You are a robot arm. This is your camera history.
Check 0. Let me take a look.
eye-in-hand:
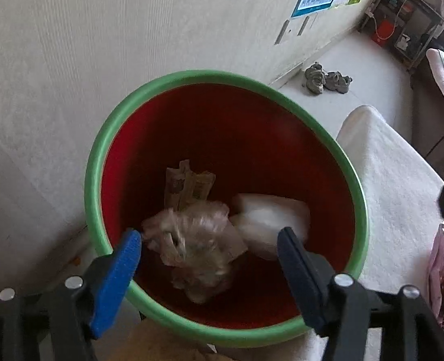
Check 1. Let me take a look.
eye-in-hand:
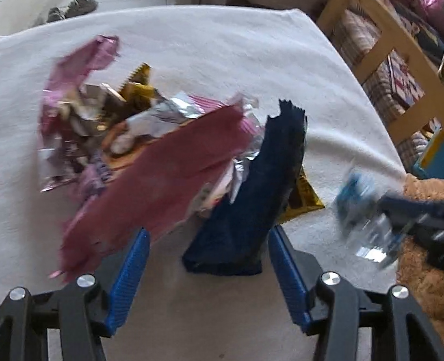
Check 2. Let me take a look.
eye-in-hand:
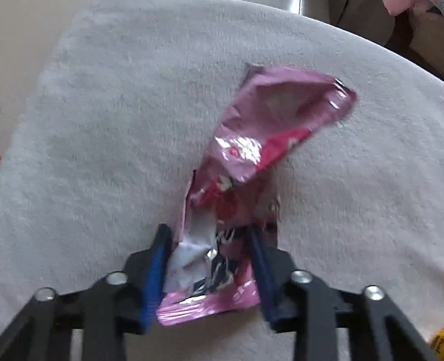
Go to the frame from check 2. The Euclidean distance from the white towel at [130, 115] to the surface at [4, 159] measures 98mm.
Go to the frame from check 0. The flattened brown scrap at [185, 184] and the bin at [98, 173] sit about 183mm from each other.
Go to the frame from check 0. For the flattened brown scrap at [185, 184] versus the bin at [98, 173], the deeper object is the flattened brown scrap.
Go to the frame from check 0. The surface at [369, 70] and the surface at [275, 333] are 1855mm apart.
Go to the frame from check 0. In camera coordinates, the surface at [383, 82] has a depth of 1412mm.
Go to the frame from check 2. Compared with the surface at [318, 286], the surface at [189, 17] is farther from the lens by 95mm.
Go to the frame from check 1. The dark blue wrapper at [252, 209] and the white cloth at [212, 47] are 213mm apart.
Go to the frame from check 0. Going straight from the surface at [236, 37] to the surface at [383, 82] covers 1530mm.
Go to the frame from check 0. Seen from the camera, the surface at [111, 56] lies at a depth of 256mm.
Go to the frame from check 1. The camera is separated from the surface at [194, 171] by 134mm.
